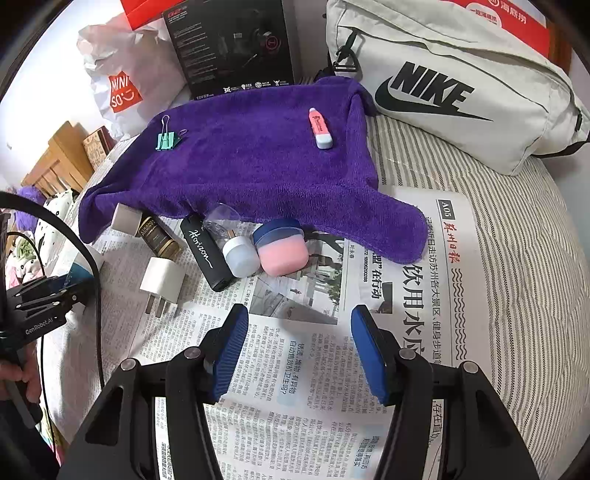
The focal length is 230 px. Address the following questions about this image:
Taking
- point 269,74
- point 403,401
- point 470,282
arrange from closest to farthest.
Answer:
point 403,401 → point 470,282 → point 269,74

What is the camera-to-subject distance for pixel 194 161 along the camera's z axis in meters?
0.240

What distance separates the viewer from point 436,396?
0.193 feet

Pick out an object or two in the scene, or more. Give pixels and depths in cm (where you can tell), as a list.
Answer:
- newspaper (312, 388): 11.8 cm
- white charger plug (161, 282): 14.3 cm
- white Nike bag (460, 81)
- black headset box (231, 47)
- small white jar (240, 255): 15.0 cm
- black Horizon stick (208, 255): 16.3 cm

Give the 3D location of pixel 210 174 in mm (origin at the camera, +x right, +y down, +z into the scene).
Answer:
(-98, -84, 223)

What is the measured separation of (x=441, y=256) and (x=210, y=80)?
0.454 m

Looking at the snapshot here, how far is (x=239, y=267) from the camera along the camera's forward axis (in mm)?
152

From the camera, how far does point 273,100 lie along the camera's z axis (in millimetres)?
265

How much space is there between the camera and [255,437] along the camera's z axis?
0.338 feet

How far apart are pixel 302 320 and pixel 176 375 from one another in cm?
9.4

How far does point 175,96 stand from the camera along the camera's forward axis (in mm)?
325

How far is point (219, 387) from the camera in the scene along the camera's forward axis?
0.066 meters

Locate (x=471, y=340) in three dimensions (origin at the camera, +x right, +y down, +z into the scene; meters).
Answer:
(0.119, 0.062, 0.115)

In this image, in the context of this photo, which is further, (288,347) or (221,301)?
(221,301)

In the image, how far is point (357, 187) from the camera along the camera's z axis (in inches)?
5.43

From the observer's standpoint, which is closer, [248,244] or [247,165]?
[248,244]

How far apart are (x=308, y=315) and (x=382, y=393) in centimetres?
8.5

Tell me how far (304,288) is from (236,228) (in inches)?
3.06
